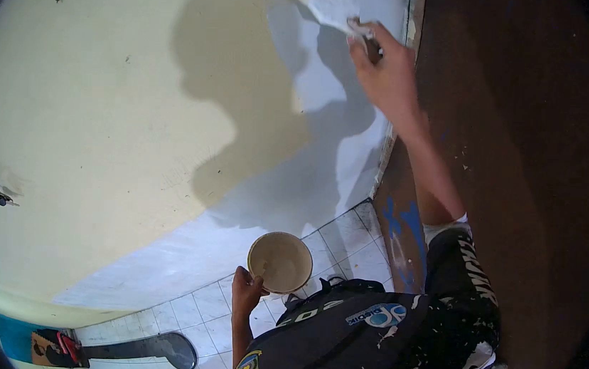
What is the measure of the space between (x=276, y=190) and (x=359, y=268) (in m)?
1.007

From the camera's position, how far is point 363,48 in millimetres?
227

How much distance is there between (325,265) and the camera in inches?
57.77

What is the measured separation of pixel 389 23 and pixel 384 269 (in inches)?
57.28

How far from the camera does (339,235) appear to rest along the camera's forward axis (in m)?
1.523

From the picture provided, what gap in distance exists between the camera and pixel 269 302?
1.451 metres

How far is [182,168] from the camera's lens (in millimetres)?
457

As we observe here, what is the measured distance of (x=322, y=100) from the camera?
0.496 meters

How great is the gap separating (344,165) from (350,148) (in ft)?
0.373

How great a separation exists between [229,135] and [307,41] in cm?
25.2

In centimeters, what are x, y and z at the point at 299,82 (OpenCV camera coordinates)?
(1.1, -21.4, 42.6)

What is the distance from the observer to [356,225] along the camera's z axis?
151.7 centimetres

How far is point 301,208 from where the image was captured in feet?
3.503

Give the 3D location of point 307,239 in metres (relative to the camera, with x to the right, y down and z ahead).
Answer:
(0.095, 0.410, 1.590)

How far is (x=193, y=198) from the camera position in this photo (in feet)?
1.872

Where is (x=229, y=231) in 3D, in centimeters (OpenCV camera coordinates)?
(-26.9, 20.0, 87.3)
